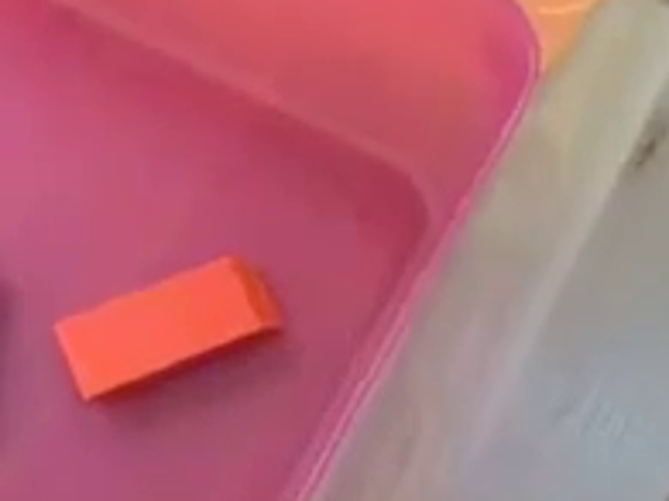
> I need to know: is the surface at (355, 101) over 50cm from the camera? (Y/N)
N
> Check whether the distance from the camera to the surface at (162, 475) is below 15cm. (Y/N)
N
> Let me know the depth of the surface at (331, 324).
approximately 26.9cm
